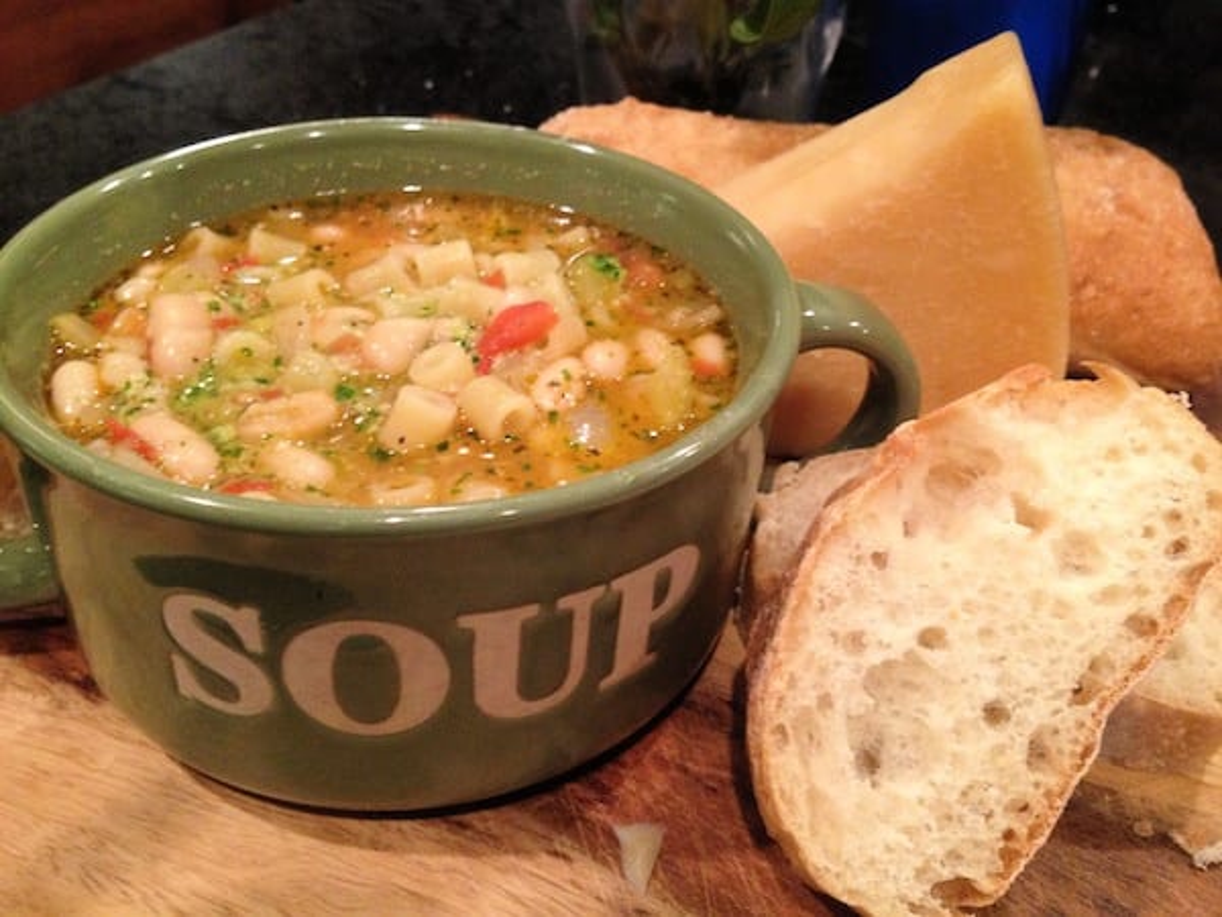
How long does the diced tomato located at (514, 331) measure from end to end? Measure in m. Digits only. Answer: 0.015
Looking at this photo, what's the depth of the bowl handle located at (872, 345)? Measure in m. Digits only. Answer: 0.343
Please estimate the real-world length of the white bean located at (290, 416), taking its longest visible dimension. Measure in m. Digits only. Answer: 0.016
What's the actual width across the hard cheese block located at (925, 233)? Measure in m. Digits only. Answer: 0.061
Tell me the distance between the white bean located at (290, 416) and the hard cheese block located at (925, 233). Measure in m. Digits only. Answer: 0.123
